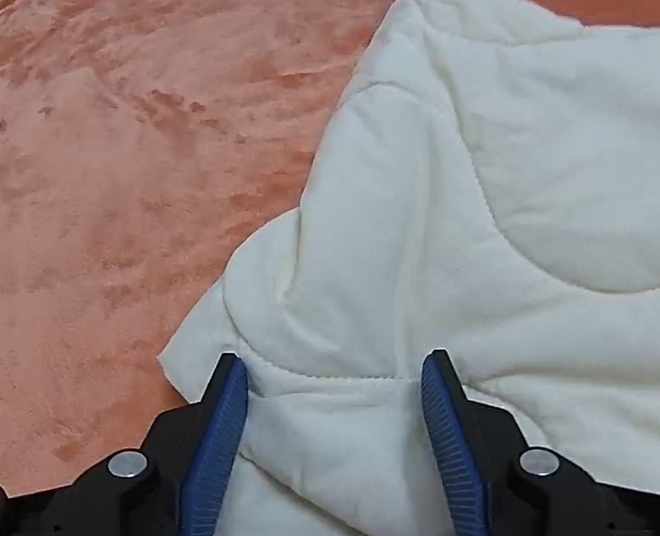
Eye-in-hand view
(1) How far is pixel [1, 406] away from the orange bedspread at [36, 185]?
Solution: 10.9 centimetres.
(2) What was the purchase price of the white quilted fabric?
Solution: The photo cannot show its price.
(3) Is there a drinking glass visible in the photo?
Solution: No, there is not.
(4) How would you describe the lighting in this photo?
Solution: The scene is lit evenly enough for the fabrics and the gripper to be clearly visible.
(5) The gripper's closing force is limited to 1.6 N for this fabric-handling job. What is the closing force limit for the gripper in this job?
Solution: 1.6 N
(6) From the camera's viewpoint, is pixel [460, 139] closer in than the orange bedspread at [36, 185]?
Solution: Yes.
